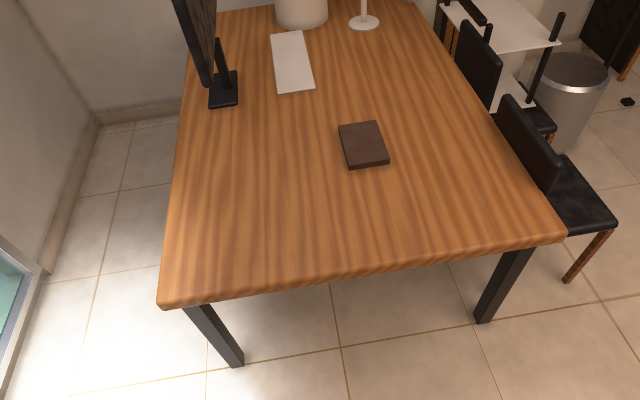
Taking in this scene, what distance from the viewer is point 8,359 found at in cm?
172.3

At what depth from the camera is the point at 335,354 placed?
175.2 centimetres

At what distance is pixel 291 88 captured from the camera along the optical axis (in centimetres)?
172.8

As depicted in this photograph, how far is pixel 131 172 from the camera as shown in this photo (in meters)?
2.60

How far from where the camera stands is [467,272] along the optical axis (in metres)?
1.95

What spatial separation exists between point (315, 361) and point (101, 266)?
1.28m

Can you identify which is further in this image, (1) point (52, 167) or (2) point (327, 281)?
(1) point (52, 167)

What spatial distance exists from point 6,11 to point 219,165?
1.77 meters

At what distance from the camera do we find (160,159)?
8.716 feet

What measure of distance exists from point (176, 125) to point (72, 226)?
3.182 ft

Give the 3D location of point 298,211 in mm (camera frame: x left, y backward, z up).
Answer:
(71, -1309, -38)

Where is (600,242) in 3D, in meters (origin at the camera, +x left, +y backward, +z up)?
(-1.123, -1.589, -0.170)

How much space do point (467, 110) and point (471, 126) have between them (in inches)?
3.75

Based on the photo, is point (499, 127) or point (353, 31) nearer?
point (499, 127)

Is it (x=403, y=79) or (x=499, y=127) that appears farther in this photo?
(x=403, y=79)

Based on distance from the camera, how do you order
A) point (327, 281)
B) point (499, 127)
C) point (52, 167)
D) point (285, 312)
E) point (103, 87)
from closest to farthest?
point (327, 281), point (499, 127), point (285, 312), point (52, 167), point (103, 87)

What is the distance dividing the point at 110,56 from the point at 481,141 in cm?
238.8

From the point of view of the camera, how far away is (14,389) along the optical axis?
69.79 inches

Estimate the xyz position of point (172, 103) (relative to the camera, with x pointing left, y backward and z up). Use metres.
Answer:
(1.076, -2.896, 0.704)

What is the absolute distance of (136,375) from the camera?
5.796ft

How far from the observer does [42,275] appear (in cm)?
212.1

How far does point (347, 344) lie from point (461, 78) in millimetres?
1261

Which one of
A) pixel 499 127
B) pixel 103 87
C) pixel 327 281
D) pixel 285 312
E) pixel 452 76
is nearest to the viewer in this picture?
pixel 327 281
